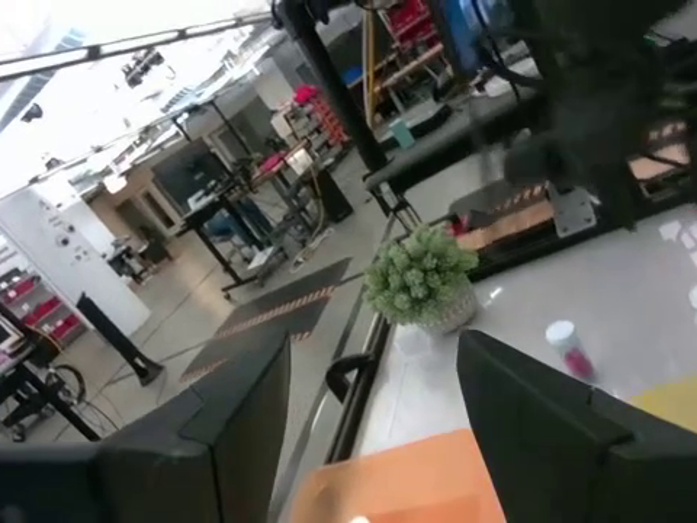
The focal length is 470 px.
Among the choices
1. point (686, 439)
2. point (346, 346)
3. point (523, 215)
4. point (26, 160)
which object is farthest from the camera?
point (26, 160)

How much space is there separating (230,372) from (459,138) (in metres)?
0.93

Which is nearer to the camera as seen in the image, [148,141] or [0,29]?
[0,29]

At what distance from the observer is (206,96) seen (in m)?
5.20

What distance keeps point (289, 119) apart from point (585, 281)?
15.716 ft

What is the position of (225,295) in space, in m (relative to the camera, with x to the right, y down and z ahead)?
(-1.322, 0.368, 5.015)

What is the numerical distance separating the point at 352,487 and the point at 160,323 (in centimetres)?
528.6

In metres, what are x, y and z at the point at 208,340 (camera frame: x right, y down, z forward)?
(-1.246, 0.703, 4.127)

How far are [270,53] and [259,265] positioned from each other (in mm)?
2445

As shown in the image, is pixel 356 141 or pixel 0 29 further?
pixel 0 29

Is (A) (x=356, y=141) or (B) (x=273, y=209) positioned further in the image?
(B) (x=273, y=209)

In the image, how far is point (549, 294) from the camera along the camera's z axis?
59.1 centimetres

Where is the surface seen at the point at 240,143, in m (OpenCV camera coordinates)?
(-1.234, -1.345, 5.324)

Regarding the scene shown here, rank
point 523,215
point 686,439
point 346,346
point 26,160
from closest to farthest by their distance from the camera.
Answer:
point 686,439 → point 523,215 → point 346,346 → point 26,160

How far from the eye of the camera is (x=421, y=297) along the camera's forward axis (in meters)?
0.60

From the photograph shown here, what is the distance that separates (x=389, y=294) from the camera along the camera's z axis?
2.033 feet

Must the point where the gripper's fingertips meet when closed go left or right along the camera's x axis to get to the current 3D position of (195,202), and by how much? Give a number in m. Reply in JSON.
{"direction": "left", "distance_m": 1.524}

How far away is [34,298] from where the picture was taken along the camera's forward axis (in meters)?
4.41

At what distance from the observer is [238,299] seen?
4646 mm

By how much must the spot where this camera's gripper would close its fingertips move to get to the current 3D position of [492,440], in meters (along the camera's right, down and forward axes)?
(0.020, 0.014, -0.021)

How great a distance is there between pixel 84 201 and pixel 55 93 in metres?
1.10

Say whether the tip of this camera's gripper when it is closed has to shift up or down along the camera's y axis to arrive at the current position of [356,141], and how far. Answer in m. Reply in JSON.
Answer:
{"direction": "up", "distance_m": 0.287}

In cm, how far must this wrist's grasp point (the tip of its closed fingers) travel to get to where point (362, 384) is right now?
56.6

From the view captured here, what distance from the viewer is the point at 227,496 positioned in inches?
2.46

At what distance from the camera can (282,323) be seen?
3.51 metres

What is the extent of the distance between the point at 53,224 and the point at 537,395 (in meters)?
5.28

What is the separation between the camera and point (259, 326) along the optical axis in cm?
372.5
